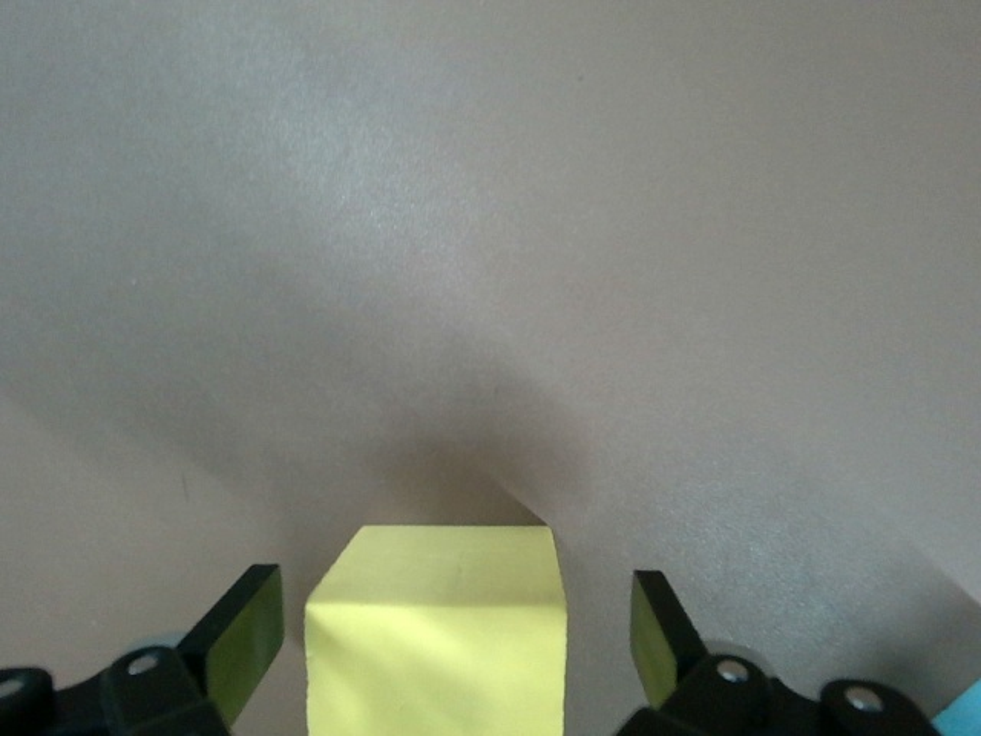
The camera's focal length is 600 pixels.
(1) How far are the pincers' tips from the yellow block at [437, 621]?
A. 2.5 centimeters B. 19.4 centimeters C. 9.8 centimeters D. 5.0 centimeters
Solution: A
